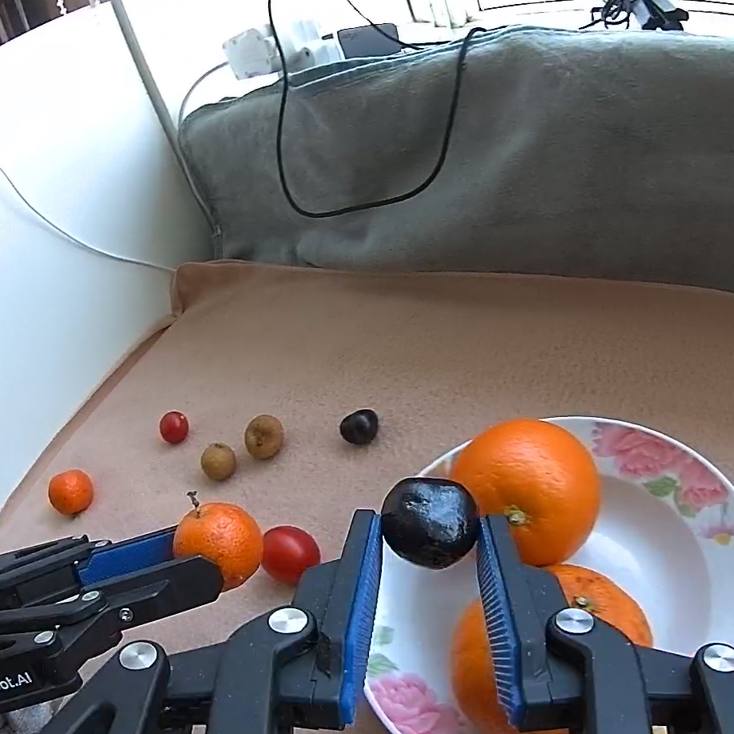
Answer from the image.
Which direction, left or right, in the image should the dark wrinkled fruit at column 429, row 522 be carried to place it onto the small mandarin at column 70, row 491?
left
Which side of the oranges at column 529, row 490, left or right as the camera sees it, would you poke so that it slides farther from the small mandarin at column 70, row 491?
left
In photo terms, if a rope tied to the plate at column 701, row 578 is pulled rightwards, does the plate at column 701, row 578 move away from the centre or toward the centre?
away from the centre
To drag the oranges at column 529, row 490 away from the centre of the photo, which way should it be pulled, right or left?
right
